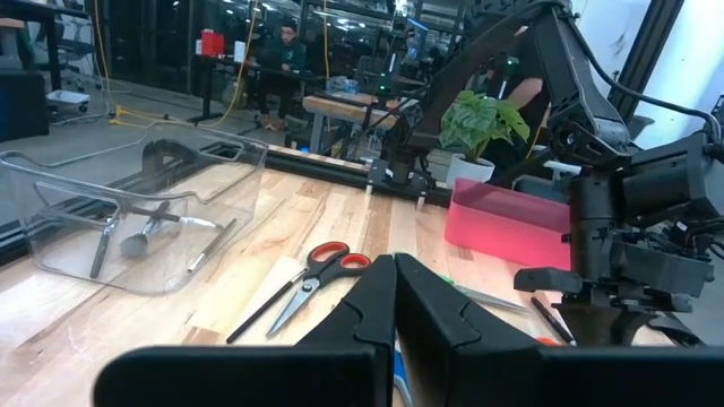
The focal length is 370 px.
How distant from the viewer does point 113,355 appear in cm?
28.9

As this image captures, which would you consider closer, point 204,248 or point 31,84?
point 204,248

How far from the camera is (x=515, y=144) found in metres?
0.822

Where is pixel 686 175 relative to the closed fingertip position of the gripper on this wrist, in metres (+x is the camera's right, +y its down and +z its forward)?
(0.254, -0.045, 0.188)

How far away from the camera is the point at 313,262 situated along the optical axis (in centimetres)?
46.1

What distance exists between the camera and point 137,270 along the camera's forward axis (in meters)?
0.348

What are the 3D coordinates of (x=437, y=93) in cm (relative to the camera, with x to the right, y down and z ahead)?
(12.5, -19.6, 62.6)

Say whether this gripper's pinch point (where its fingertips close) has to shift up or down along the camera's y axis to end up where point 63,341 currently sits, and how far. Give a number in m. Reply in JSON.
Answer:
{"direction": "down", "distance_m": 0.088}

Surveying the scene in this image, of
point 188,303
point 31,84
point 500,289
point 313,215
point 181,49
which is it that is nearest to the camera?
point 188,303

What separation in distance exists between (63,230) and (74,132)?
3823mm

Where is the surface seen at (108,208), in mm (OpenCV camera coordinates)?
(-223, 1, 316)

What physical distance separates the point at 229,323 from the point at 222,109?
4.291m

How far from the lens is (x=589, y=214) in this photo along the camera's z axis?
0.347 m

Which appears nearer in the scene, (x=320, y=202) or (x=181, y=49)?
(x=320, y=202)

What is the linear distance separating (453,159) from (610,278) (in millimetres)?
524

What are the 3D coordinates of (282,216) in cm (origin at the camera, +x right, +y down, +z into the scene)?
(-13.1, 1.4, 58.7)

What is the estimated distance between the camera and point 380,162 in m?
0.827

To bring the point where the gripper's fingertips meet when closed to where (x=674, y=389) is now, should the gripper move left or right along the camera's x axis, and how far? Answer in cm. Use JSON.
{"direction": "right", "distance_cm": 2.1}

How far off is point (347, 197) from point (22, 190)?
485 mm

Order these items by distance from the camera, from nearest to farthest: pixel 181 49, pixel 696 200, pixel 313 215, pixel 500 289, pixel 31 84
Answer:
pixel 696 200
pixel 500 289
pixel 313 215
pixel 31 84
pixel 181 49

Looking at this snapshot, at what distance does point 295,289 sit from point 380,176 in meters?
0.423

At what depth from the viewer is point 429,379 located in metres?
0.071

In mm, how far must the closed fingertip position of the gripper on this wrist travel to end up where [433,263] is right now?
445

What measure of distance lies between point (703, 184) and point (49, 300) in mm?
558

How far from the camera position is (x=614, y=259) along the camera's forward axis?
324 mm

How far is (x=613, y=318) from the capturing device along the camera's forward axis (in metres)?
0.325

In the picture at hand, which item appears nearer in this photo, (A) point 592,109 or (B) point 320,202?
(A) point 592,109
